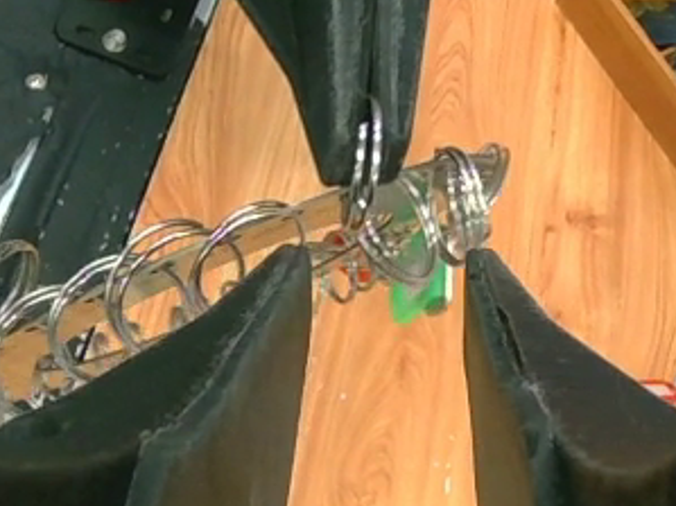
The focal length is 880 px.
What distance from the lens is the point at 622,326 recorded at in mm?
589

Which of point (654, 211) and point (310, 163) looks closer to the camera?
point (310, 163)

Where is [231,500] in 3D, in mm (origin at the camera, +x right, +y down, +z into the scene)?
(-10, 25, 93)

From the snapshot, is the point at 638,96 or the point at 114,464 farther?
the point at 638,96

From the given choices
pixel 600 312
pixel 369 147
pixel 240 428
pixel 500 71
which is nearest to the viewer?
pixel 240 428

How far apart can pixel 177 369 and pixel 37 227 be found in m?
0.42

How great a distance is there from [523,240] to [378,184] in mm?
449

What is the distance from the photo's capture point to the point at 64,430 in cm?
7.7

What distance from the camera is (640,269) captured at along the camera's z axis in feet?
2.00

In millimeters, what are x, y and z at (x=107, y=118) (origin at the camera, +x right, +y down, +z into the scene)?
(-132, -78, 515)

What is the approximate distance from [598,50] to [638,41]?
0.129 feet

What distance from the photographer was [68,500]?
0.169ft

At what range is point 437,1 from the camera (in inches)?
24.63

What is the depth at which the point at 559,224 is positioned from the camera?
0.60m

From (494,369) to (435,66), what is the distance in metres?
0.53

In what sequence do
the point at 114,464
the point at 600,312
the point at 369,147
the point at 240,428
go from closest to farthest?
the point at 114,464 < the point at 240,428 < the point at 369,147 < the point at 600,312

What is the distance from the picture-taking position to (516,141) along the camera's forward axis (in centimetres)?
60.9

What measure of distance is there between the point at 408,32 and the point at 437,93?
463mm

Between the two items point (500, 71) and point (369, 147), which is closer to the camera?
point (369, 147)

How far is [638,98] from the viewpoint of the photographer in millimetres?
647

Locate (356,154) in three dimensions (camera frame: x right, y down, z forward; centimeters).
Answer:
(0.3, -1.7, 14.7)

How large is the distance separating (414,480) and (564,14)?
373 mm

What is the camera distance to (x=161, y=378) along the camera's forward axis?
0.304 feet
